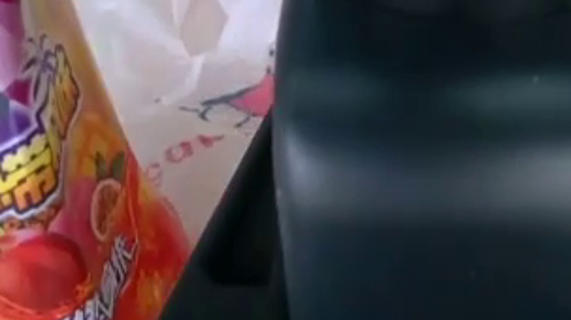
Prompt: Between the spot at [80, 132] and the spot at [200, 95], how far is it, in cm? Number only.
Response: 11.3

Prompt: How much distance lies between the spot at [202, 127] and the spot at [68, 241], point to point, in cm? Number only.
Response: 10.7

Prompt: Need the farther of the spot at [238, 51] and the spot at [68, 241] from the camera.
Response: spot at [238, 51]

